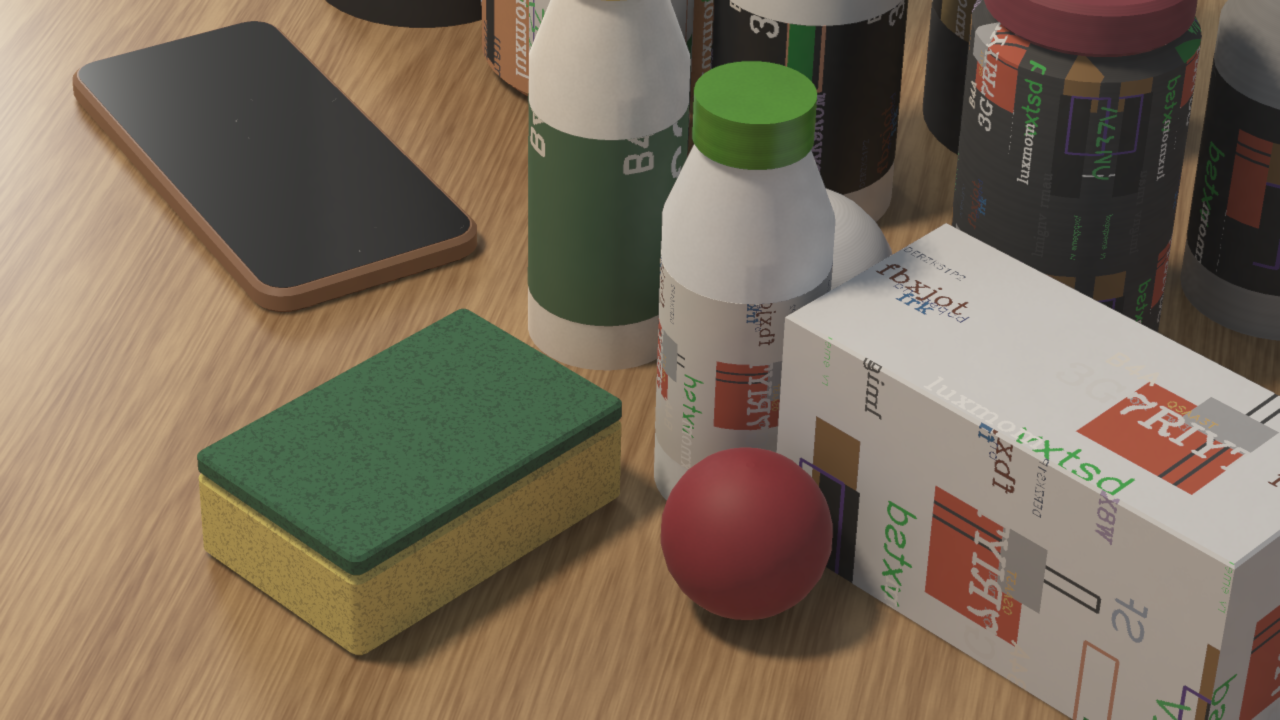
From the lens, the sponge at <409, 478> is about 769mm away.
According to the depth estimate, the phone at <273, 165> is 931mm from the camera.
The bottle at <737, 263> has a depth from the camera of 761mm.
